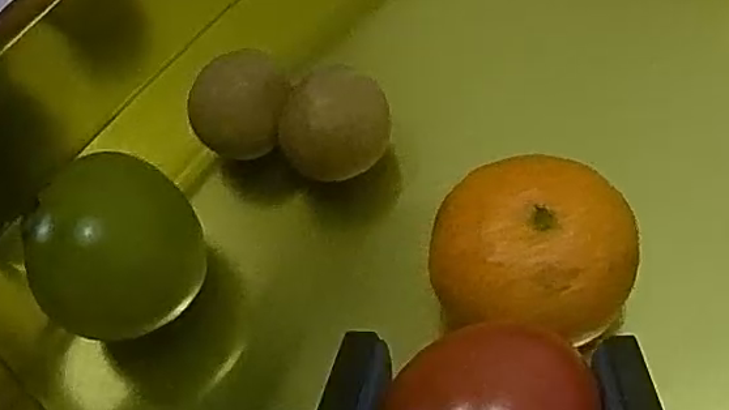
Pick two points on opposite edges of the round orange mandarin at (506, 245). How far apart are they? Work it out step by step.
Physical size: about 3.7 cm
Edge pixels: (430, 238), (640, 258)
Apparent size = sqrt((640 - 430)^2 + (258 - 238)^2) = 211 px
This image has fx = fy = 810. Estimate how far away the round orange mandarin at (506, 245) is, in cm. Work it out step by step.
Depth = focal length * physical size / apparent size = 810 * 3.7 / 211 = 14.2 cm
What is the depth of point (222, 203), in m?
0.172
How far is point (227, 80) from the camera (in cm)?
16.7
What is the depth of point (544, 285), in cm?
13.3
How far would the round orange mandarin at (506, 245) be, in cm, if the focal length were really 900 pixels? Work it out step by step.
Depth = focal length * physical size / apparent size = 900 * 3.7 / 211 = 15.8 cm
